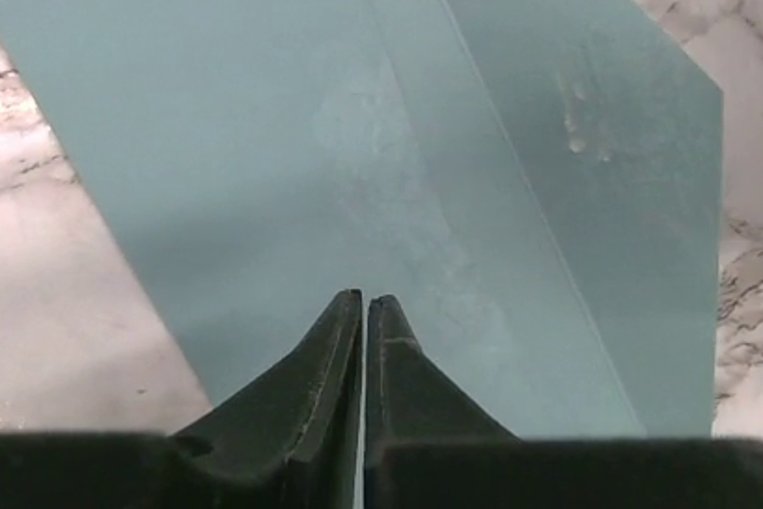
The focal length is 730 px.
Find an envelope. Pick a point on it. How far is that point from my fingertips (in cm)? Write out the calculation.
Where the fingertips would meet: at (365, 313), depth ≈ 14.9 cm
Envelope: at (331, 68), depth ≈ 20.1 cm
Forward = object depth - fingertip depth = 20.1 - 14.9 = 5.2 cm
Right of the fingertips ≈ -1.2 cm
Down from the fingertips ≈ -6.1 cm
Straight-line distance = sqrt(forward^2 + right^2 + down^2) = sqrt(5.2^2 + (-1.2)^2 + (-6.1)^2) = 8.1 cm
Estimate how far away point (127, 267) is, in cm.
18.9
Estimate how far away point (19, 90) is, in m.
0.18
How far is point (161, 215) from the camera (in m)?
0.19
